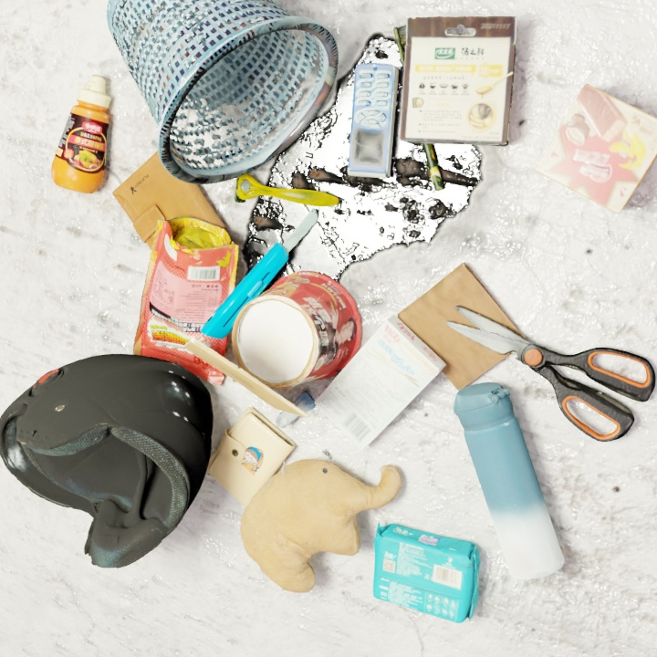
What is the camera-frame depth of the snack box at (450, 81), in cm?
88.2
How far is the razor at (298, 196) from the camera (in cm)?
100.5
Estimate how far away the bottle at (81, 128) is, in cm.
108.2
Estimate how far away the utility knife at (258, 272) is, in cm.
101.5
